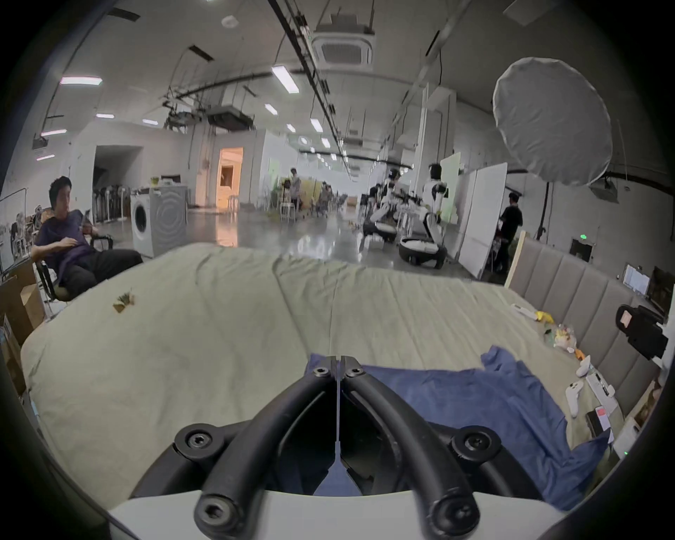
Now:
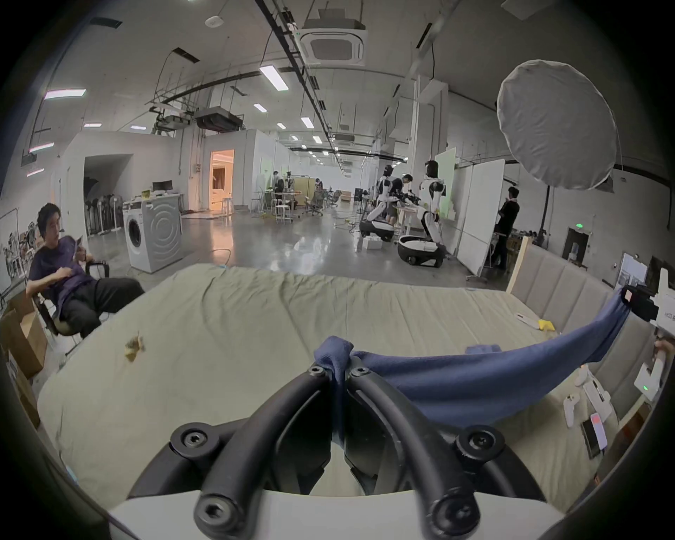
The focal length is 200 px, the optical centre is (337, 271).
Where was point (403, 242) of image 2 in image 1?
[404, 242]
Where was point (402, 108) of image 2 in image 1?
[410, 115]
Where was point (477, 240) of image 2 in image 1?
[478, 244]
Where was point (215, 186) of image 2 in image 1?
[223, 183]
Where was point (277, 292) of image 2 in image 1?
[270, 266]
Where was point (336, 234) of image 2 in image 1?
[339, 235]
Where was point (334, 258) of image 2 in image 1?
[335, 255]
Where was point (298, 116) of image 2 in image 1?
[308, 119]
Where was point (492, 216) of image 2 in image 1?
[494, 219]
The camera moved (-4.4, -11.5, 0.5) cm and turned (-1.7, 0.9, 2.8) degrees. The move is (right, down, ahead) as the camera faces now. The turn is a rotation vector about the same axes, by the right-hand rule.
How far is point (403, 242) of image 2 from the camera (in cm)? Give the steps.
Same point in image 1: (404, 242)
Lens distortion: small
Corrected for the turn = (404, 242) rotated by (1.7, -0.9, -2.8) degrees = (399, 233)
Disparity in y = 233 - 242 = -9 px, too small to triangulate
Depth: about 293.0 cm
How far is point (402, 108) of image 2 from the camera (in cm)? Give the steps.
Same point in image 1: (410, 115)
Lens distortion: too large to triangulate
Depth: about 494.9 cm
